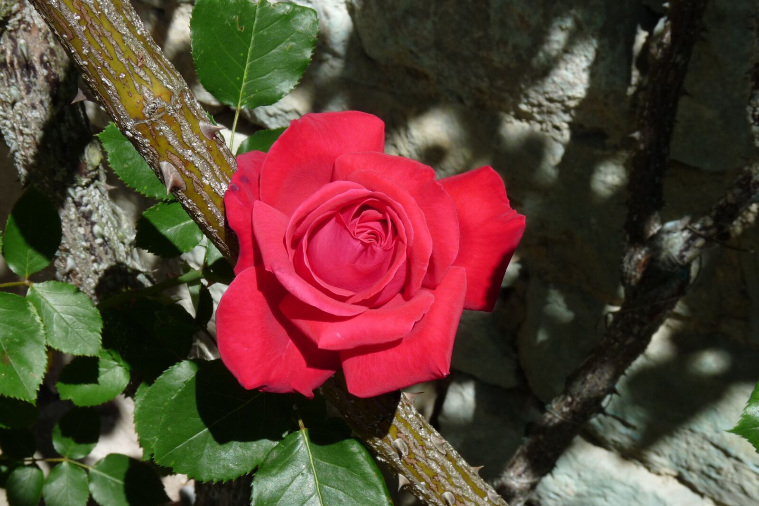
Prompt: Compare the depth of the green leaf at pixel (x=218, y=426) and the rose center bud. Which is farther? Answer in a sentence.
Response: The green leaf is the farther one.

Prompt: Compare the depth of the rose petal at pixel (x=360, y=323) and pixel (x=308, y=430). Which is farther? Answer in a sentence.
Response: Pixel (x=308, y=430) is the farther one.

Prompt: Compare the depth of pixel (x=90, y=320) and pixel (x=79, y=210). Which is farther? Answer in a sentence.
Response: Pixel (x=79, y=210) is the farther one.

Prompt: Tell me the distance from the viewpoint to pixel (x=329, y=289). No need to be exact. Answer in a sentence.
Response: The depth is 0.28 m.

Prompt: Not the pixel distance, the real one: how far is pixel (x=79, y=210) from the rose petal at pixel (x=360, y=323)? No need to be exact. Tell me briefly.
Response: 0.30 m or so.

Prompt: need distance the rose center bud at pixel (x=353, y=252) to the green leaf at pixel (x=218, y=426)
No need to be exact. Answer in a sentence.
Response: They're about 0.12 m apart.

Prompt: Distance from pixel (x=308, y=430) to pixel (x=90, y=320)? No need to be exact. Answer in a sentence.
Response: My estimate is 0.12 m.

